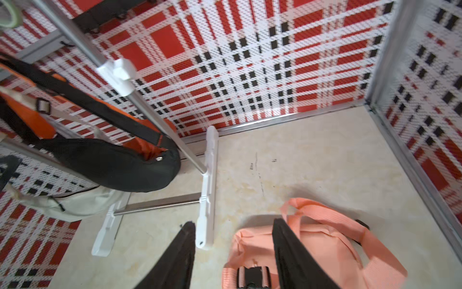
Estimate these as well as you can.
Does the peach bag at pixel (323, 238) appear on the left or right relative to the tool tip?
right
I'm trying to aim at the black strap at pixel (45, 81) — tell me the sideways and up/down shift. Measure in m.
left by 0.303; up by 0.053
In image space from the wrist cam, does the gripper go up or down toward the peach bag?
down
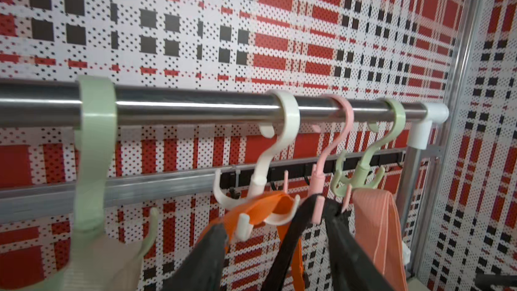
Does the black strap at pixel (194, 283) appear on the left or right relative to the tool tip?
left
